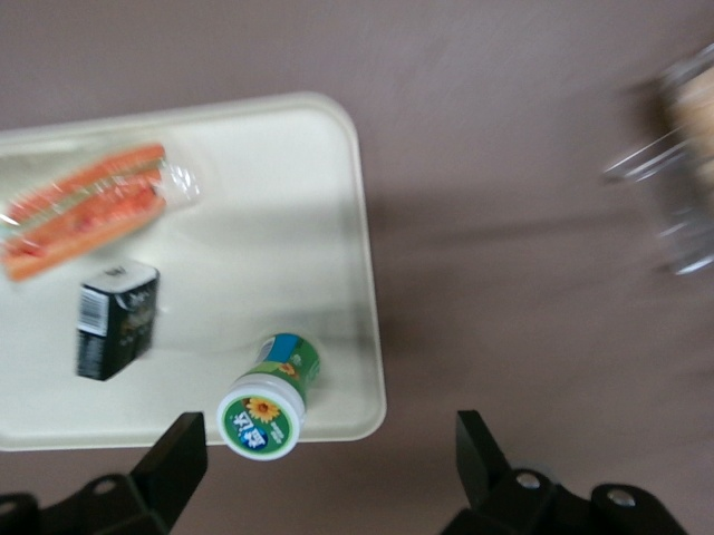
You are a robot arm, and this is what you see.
The real-world distance between pixel x=124, y=129 and pixel x=685, y=164 is approximately 382 millimetres.
Measured from the camera, pixel x=71, y=328 is 356 millimetres away.
Pixel x=124, y=129 is at a depth of 303 millimetres.
Between pixel x=514, y=164 and pixel x=74, y=498, the one closer to the camera is pixel x=74, y=498.
Of pixel x=229, y=304 and pixel x=491, y=120, the lower depth value goes to pixel x=491, y=120.
